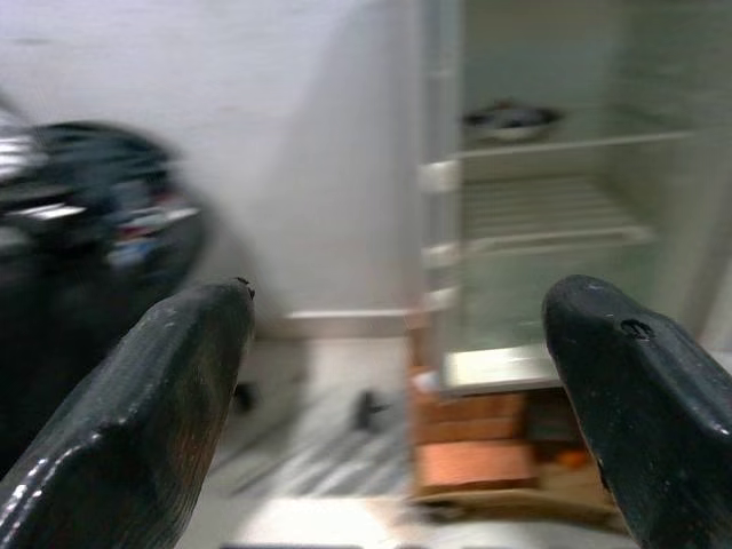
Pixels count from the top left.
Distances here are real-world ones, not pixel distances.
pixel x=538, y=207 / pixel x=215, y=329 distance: 0.84 metres
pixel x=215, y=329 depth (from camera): 0.08 metres
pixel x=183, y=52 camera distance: 0.93 metres
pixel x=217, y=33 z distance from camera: 0.91 metres
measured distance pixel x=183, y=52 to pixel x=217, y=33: 0.08 metres
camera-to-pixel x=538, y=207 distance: 0.84 metres
